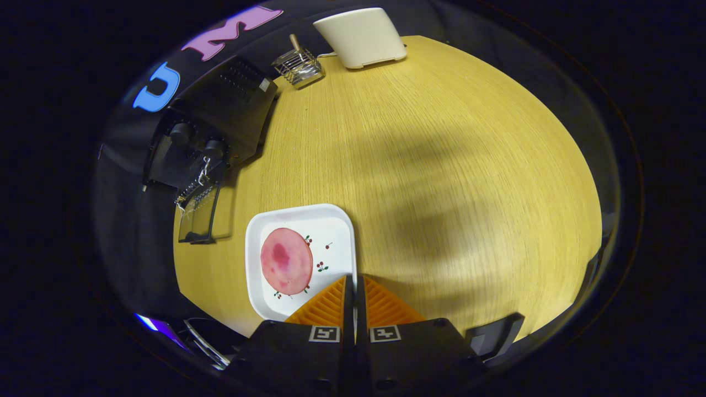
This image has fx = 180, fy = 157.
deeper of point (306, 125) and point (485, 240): Point (306, 125)
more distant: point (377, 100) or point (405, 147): Point (377, 100)
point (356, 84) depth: 23 cm
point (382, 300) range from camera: 10 cm
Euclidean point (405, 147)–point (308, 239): 15 cm
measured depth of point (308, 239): 18 cm
